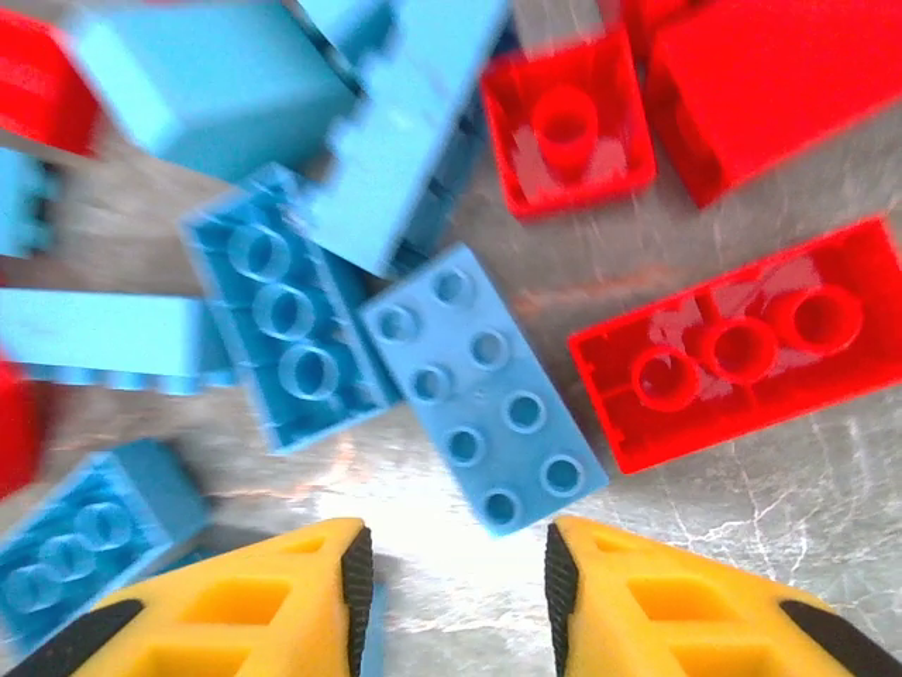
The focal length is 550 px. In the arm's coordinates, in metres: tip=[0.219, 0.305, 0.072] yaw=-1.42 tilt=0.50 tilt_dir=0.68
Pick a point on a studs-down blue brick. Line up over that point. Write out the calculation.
Studs-down blue brick: at (286, 296)
Where the gripper would land: (496, 486)
Error right in the image ~ -0.053 m
Error up in the image ~ 0.043 m
Image right, in the arm's axes = (cos(yaw), sin(yaw)) = (cos(-1.42), sin(-1.42)) = (0.150, -0.989)
Image up, in the arm's axes = (-sin(yaw), cos(yaw)) = (0.989, 0.150)
Move = error right * image right + error up * image up = -0.053 * (0.150, -0.989) + 0.043 * (0.989, 0.150) = (0.035, 0.059) m
Goal = tip + move = (0.219, 0.305) + (0.035, 0.059) = (0.254, 0.364) m
Length of the move = sqrt(0.035**2 + 0.059**2) = 0.069 m
Lined up before moving (within 0.02 m)? 0.069 >= 0.02, so no
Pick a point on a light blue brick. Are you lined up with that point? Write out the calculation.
Light blue brick: at (220, 88)
Where the gripper would land: (496, 486)
Error right in the image ~ -0.057 m
Error up in the image ~ 0.088 m
Image right, in the arm's axes = (cos(yaw), sin(yaw)) = (cos(-1.42), sin(-1.42)) = (0.150, -0.989)
Image up, in the arm's axes = (-sin(yaw), cos(yaw)) = (0.989, 0.150)
Move = error right * image right + error up * image up = -0.057 * (0.150, -0.989) + 0.088 * (0.989, 0.150) = (0.078, 0.070) m
Goal = tip + move = (0.219, 0.305) + (0.078, 0.070) = (0.297, 0.375) m
Length of the move = sqrt(0.078**2 + 0.070**2) = 0.105 m
Lined up (within 0.02 m)? 0.105 >= 0.02, so no
